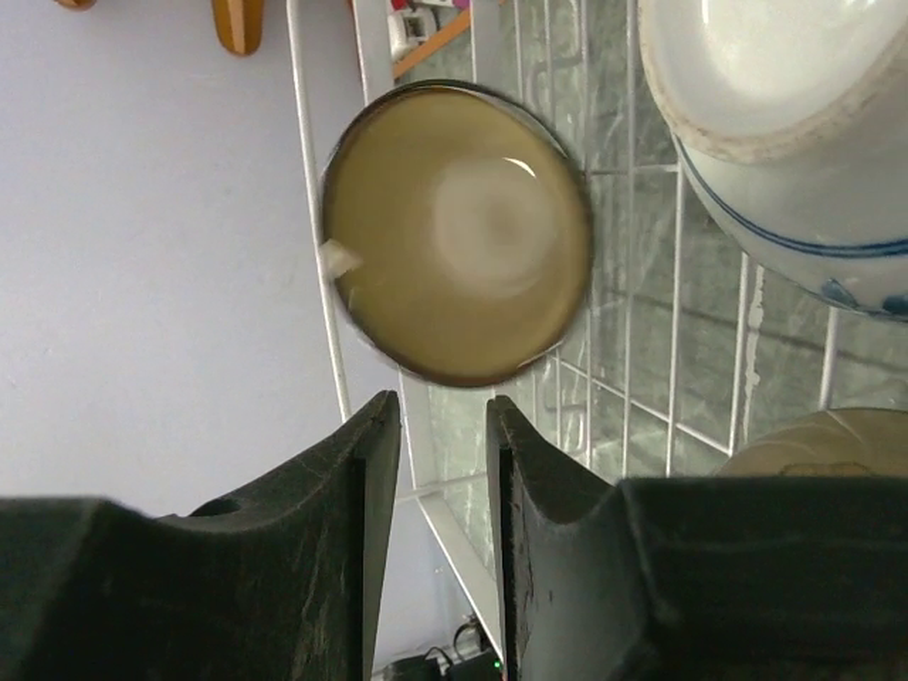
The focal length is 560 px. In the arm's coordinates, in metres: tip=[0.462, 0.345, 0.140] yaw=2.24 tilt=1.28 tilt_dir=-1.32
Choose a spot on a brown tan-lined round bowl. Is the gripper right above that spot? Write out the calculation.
Brown tan-lined round bowl: pixel (458, 216)
Going straight down, the gripper lands at: (811, 334)
Gap right in the image ≈ -0.061 m
Gap up in the image ≈ 0.033 m
Image right, in the arm's axes = (cos(yaw), sin(yaw)) = (cos(2.24), sin(2.24)) = (-0.620, 0.784)
Image up, in the arm's axes = (-sin(yaw), cos(yaw)) = (-0.784, -0.620)
Move = gap right × image right + gap up × image up = -0.061 × (-0.620, 0.784) + 0.033 × (-0.784, -0.620) = (0.012, -0.068) m
New position = tip + move = (0.462, 0.345) + (0.012, -0.068) = (0.474, 0.277) m
Length of the move = √(0.012² + (-0.068)²) = 0.069 m
Lined up (within 0.02 m)? 0.069 ≥ 0.02, so no
